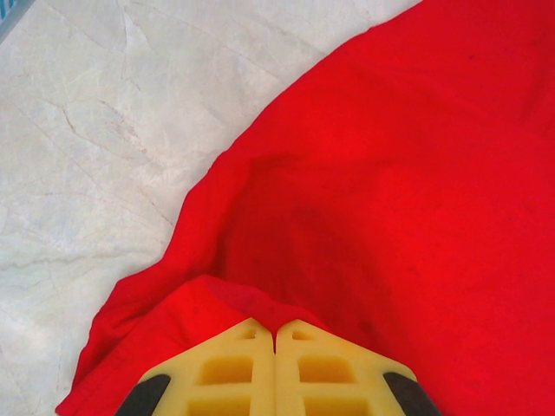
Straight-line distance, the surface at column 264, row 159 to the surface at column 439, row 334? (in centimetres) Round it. approx. 17 centimetres
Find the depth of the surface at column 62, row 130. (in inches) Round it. approx. 10 inches
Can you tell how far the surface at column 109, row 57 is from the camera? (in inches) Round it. approx. 10 inches
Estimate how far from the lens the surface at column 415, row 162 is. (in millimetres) approx. 244 millimetres
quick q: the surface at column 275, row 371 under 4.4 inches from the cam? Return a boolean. true
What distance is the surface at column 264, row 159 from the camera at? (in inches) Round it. approx. 9 inches
